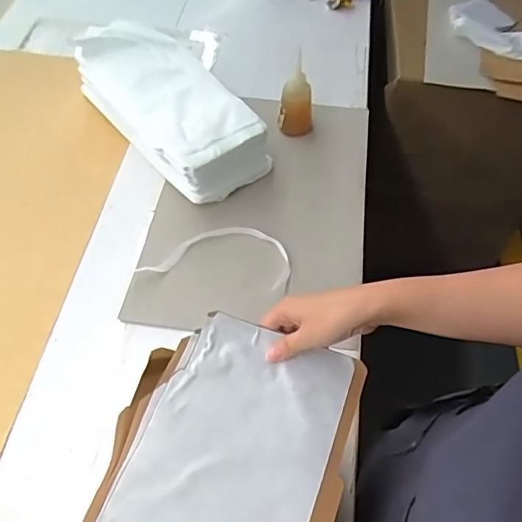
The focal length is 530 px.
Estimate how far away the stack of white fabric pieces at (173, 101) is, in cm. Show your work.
Opposite edges: (91, 27), (249, 184)
True size ~ 40.7 cm
Size in pixels = sqrt((249 - 91)**2 + (184 - 27)**2) = 223 px
Depth = focal length * true size / size in pixels = 530 * 40.7 / 223 = 96.7 cm
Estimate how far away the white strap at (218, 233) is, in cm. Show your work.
Opposite edges: (136, 268), (288, 291)
True size ~ 24.7 cm
Size in pixels = sqrt((288 - 136)**2 + (291 - 268)**2) = 154 px
Depth = focal length * true size / size in pixels = 530 * 24.7 / 154 = 85.0 cm
